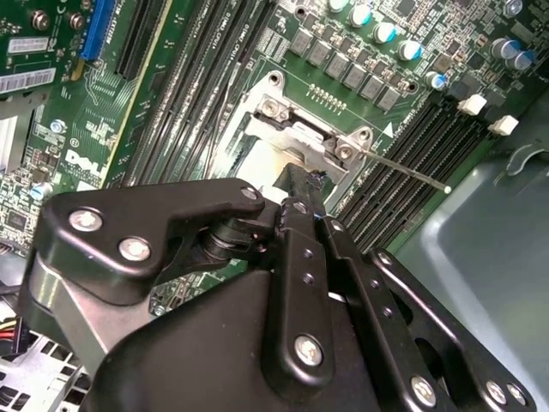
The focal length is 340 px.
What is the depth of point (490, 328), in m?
0.138
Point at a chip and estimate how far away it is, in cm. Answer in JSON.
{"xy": [321, 49], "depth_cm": 15.8}
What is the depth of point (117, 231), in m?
0.071
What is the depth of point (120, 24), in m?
0.165
